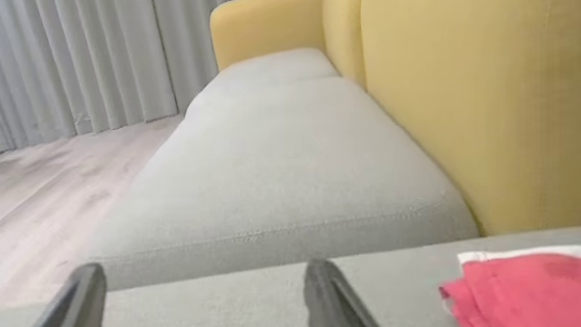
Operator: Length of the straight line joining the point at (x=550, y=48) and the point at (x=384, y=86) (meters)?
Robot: 0.786 m
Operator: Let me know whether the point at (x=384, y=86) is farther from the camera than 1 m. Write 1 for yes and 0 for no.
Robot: 1
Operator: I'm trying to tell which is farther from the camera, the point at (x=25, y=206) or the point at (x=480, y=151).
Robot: the point at (x=25, y=206)
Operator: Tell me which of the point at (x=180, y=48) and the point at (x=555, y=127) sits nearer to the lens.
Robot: the point at (x=555, y=127)
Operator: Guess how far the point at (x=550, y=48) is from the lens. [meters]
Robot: 0.547 m
